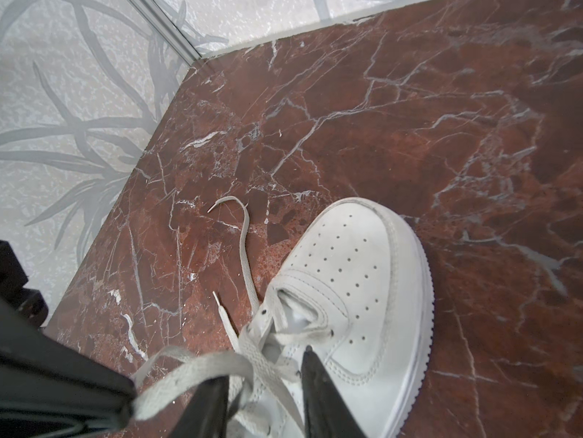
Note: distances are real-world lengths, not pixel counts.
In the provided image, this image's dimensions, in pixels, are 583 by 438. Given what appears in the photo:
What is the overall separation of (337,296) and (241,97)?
35.7 cm

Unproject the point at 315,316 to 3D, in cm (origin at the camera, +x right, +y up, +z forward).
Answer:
(1.2, -5.0, 13.7)

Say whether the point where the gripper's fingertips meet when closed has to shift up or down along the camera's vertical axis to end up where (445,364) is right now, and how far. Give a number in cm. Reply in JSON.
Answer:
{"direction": "down", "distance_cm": 3.1}

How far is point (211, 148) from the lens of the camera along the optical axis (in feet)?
1.272

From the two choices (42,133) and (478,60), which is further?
(42,133)

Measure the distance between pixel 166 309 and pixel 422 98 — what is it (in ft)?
1.161

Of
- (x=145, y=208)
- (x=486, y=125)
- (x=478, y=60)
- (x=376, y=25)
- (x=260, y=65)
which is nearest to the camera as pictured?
(x=486, y=125)

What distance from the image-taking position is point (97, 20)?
18.35 inches

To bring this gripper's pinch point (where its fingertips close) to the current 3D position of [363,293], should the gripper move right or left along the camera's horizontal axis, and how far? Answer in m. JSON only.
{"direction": "right", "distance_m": 0.051}

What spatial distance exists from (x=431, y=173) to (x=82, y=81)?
0.656 metres

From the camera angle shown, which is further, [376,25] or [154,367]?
[376,25]

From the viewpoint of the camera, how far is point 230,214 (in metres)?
0.305

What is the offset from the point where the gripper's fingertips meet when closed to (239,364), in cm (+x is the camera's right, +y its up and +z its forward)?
(-0.7, -0.1, -0.2)

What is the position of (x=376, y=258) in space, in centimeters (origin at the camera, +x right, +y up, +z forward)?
(4.8, -2.2, 15.0)

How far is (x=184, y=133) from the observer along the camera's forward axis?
1.508 feet

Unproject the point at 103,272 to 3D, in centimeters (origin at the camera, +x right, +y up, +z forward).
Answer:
(-36.0, -9.6, 43.0)

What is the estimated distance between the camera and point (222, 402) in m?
0.075

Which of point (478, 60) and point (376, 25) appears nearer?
point (478, 60)

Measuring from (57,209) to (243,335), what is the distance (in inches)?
24.38

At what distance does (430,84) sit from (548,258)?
15.3 centimetres

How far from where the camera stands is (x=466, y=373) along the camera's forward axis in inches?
6.07

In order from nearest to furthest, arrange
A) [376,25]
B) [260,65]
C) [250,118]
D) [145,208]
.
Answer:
[376,25]
[250,118]
[260,65]
[145,208]

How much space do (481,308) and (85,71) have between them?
2.349 feet

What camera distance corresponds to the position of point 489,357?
15.2 cm

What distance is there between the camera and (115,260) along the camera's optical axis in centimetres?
42.1

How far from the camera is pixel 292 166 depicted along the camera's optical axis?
282 millimetres

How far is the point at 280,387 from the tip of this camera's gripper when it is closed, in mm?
37
